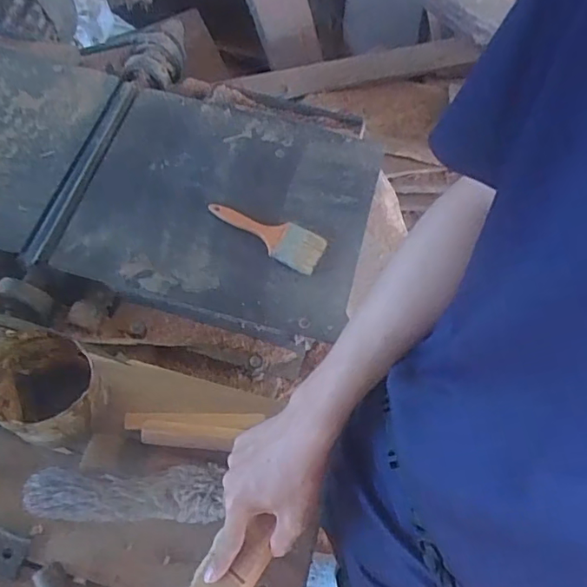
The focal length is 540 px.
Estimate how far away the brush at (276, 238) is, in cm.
83.9
